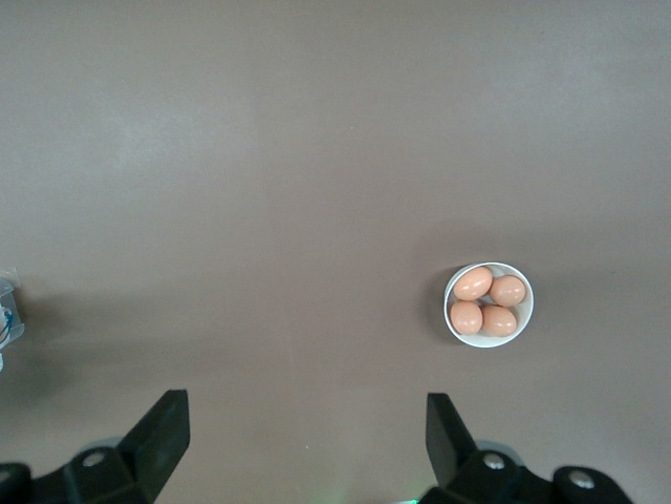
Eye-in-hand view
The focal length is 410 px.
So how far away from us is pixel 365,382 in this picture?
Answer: 605 mm.
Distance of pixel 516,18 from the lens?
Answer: 499 mm.
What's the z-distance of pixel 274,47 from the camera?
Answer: 508 mm.
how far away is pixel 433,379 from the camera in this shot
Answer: 603 mm.
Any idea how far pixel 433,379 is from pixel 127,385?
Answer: 461 mm.
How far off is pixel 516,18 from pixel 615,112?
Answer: 179 mm.
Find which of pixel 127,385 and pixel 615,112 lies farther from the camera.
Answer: Pixel 127,385.
